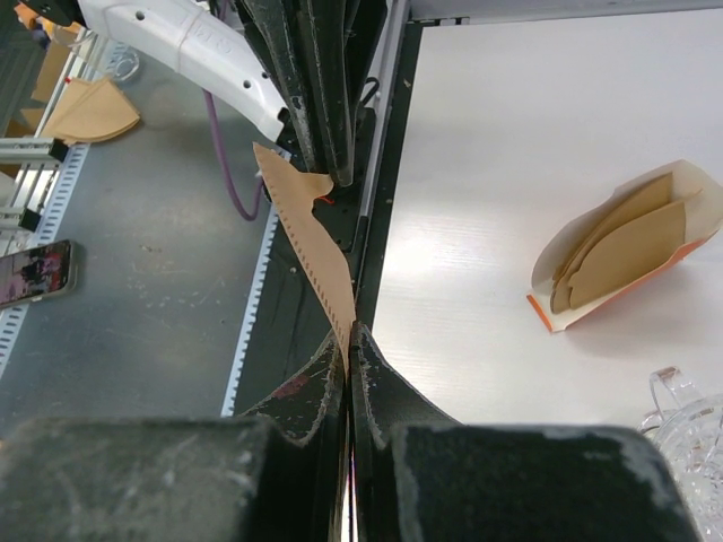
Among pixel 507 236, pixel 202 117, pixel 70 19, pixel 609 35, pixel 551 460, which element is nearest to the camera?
pixel 551 460

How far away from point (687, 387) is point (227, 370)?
1.435 feet

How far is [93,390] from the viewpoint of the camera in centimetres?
55.1

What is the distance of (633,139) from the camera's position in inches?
19.22

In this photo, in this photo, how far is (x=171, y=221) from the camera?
1.984 feet

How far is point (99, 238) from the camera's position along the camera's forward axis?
2.052 feet

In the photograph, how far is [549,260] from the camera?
41.7 centimetres

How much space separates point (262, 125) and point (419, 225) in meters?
0.21

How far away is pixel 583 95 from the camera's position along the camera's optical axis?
520 millimetres

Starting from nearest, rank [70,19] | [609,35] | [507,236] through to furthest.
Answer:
[70,19], [507,236], [609,35]

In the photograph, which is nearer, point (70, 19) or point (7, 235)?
point (70, 19)

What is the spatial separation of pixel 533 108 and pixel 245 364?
457 millimetres

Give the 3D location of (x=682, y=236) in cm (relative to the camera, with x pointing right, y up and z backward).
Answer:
(29.1, 3.5, -39.6)

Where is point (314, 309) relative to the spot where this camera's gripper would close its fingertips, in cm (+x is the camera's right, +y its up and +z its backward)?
(-5.0, -2.1, -36.4)

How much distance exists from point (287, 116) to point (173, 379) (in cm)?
33.5

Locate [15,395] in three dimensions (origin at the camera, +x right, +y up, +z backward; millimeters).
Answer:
(-456, -160, -577)

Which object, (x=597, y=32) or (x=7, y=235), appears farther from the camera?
(x=7, y=235)

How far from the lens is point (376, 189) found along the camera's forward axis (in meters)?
0.55

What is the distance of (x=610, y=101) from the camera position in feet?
1.67

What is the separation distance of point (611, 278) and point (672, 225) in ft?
0.22

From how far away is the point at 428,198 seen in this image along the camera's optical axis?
52.8cm

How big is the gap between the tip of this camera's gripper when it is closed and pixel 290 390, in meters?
0.06

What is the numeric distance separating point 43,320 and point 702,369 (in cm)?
78.1

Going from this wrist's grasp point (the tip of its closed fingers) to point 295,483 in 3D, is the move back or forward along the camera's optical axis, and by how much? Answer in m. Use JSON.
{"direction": "back", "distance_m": 0.107}

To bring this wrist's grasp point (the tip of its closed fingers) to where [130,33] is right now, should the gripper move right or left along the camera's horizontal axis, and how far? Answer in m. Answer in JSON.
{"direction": "left", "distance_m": 0.205}

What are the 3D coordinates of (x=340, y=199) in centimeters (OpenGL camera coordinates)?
(-2.5, 9.3, -54.5)

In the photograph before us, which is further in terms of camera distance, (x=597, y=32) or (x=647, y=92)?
(x=597, y=32)
